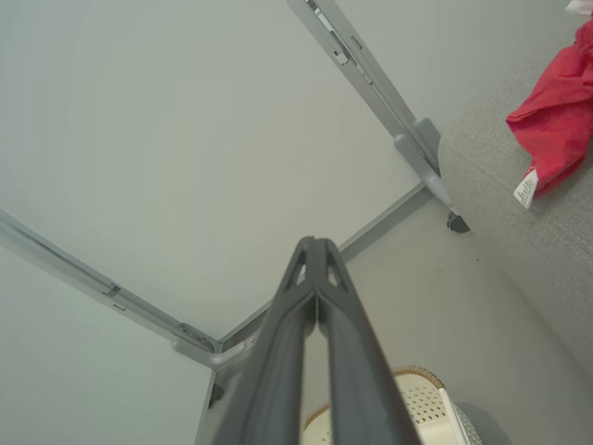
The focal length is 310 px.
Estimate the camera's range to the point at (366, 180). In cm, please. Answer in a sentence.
In this image, the depth of the point at (366, 180) is roughly 85.0 cm.

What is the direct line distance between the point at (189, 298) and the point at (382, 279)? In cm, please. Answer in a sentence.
Between the point at (189, 298) and the point at (382, 279), the distance is 64.6 cm.

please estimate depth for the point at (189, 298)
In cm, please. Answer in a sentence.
The point at (189, 298) sits 103.5 cm from the camera.

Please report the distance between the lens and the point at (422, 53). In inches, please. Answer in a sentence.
From the lens, the point at (422, 53) is about 27.4 in away.

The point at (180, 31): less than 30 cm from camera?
no

